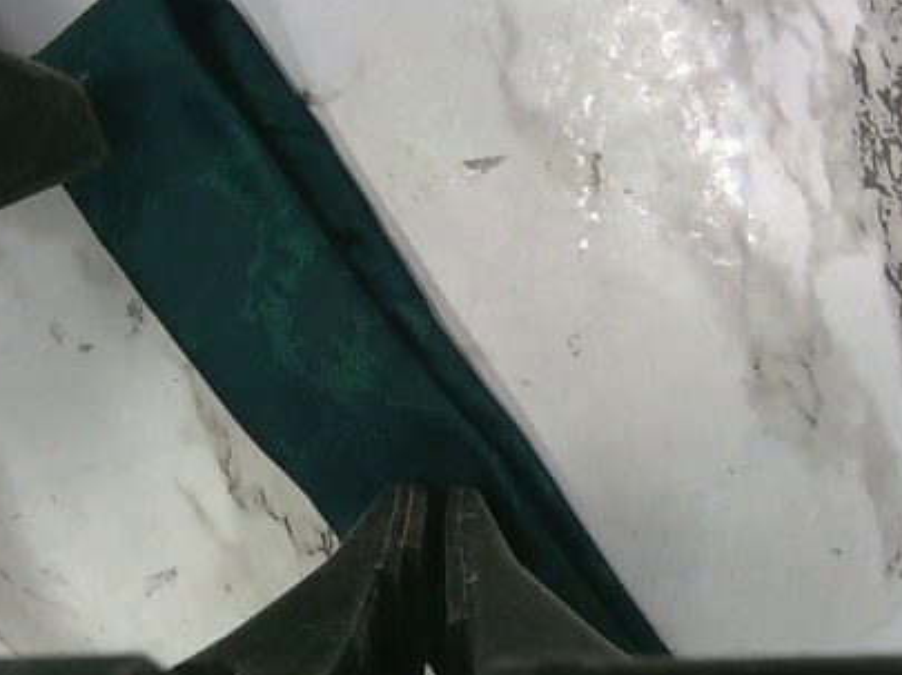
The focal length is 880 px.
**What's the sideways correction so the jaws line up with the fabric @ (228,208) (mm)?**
It comes to 38 mm to the left.

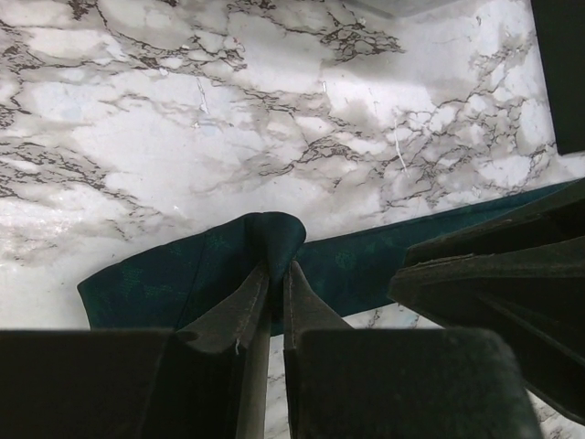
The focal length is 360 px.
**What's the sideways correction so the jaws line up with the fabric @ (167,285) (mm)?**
It comes to 47 mm to the left.

